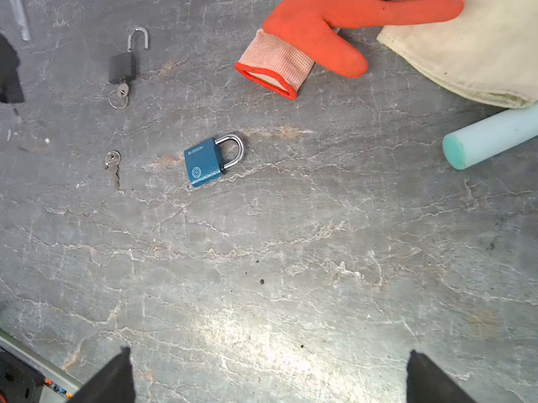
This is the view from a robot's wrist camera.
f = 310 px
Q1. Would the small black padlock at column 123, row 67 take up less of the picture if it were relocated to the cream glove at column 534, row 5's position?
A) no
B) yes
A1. A

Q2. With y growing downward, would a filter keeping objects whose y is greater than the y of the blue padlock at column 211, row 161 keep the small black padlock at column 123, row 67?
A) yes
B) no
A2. B

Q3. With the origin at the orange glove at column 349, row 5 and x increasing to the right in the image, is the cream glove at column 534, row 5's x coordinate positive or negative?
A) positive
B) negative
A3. A

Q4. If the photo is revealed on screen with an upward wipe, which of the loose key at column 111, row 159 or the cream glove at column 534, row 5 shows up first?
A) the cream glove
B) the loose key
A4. B

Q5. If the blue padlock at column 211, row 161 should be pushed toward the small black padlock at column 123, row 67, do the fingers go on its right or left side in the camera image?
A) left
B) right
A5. B

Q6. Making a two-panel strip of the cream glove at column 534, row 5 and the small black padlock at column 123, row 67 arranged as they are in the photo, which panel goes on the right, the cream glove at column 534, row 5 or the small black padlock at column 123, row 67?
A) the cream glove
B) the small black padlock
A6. A

